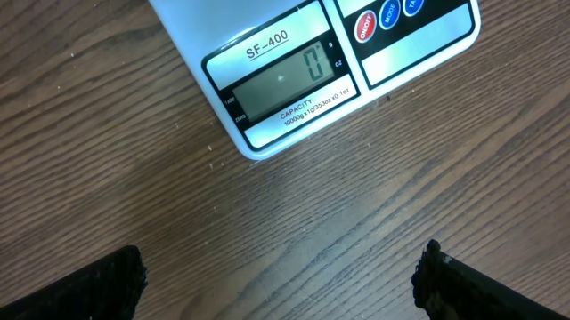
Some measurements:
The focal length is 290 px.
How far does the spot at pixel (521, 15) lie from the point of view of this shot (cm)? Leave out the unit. 17.4
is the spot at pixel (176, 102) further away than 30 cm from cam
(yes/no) no
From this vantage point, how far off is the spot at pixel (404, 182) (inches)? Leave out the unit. 7.5
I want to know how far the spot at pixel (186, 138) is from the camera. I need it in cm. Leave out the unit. 16.9
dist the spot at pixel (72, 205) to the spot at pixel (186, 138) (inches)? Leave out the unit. 3.1
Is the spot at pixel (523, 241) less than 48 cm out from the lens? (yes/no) yes
